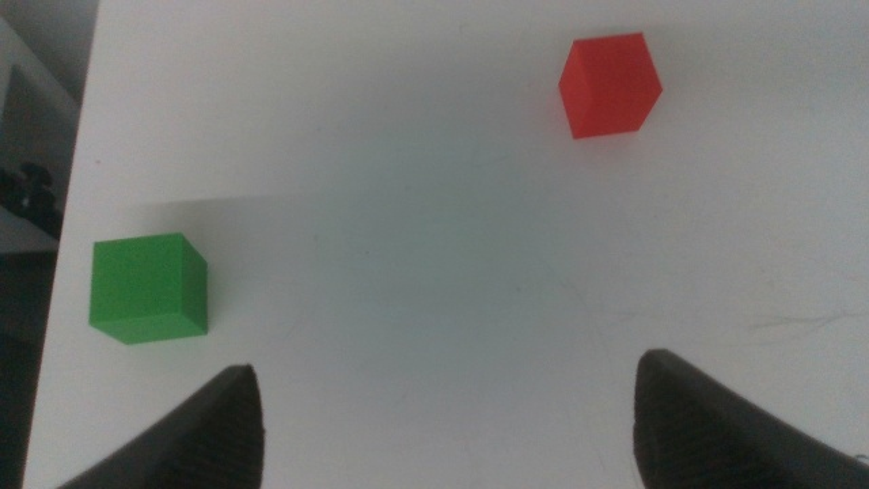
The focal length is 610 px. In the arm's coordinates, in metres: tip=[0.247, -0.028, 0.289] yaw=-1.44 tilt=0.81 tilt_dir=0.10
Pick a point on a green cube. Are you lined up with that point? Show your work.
Green cube: at (150, 300)
Going straight down, the gripper lands at: (439, 485)
Offset right in the picture ≈ -0.159 m
Offset up in the picture ≈ 0.099 m
Picture right, in the arm's axes = (cos(yaw), sin(yaw)) = (cos(-1.44), sin(-1.44)) = (0.130, -0.991)
Picture up, in the arm's axes = (-sin(yaw), cos(yaw)) = (0.991, 0.130)
Move = offset right * picture right + offset up * picture up = -0.159 * (0.130, -0.991) + 0.099 * (0.991, 0.130) = (0.077, 0.170) m
Goal = tip + move = (0.247, -0.028) + (0.077, 0.170) = (0.324, 0.142) m
Distance to move = sqrt(0.077^2 + 0.170^2) = 0.187 m
Lined up (within 0.02 m)? 0.187 >= 0.02, so no
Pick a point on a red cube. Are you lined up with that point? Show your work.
Red cube: at (611, 88)
Going straight down, the gripper lands at: (439, 485)
Offset right in the picture ≈ 0.124 m
Offset up in the picture ≈ 0.242 m
Picture right, in the arm's axes = (cos(yaw), sin(yaw)) = (cos(-1.44), sin(-1.44)) = (0.130, -0.991)
Picture up, in the arm's axes = (-sin(yaw), cos(yaw)) = (0.991, 0.130)
Move = offset right * picture right + offset up * picture up = 0.124 * (0.130, -0.991) + 0.242 * (0.991, 0.130) = (0.256, -0.091) m
Goal = tip + move = (0.247, -0.028) + (0.256, -0.091) = (0.503, -0.119) m
Distance to move = sqrt(0.256^2 + (-0.091)^2) = 0.272 m
Lined up (within 0.02 m)? 0.272 >= 0.02, so no
